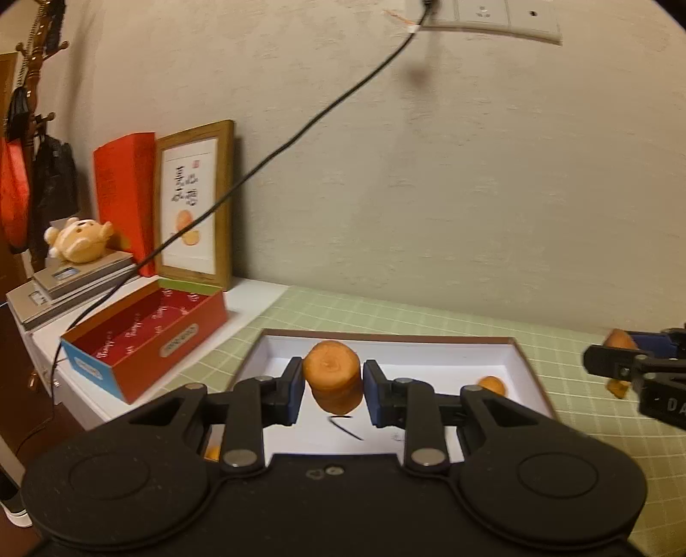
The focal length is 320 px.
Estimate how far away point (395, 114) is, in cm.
46.7
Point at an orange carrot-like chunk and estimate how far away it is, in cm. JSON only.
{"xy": [332, 368], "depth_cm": 14.9}
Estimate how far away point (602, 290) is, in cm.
42.5
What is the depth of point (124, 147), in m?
0.604
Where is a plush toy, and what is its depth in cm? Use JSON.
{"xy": [79, 241], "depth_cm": 60.4}
